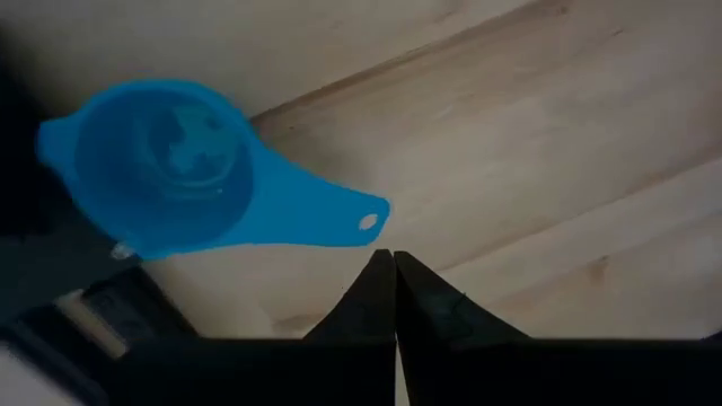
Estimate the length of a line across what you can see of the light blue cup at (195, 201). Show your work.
Actual span ≈ 7.2 cm
Edge pixels: (161, 257), (247, 120)
Span in the image = √((247 − 161)² + (257 − 120)²) = 162 px
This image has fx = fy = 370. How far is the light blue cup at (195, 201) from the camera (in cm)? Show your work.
Distance = focal length × actual span ÷ span in the image = 370 × 7.2 ÷ 162 = 16.4 cm
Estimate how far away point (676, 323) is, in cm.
32.2
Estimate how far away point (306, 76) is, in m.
0.175
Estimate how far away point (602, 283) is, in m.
0.281
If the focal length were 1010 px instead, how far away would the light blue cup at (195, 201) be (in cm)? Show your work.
Distance = focal length × actual span ÷ span in the image = 1010 × 7.2 ÷ 162 = 44.9 cm
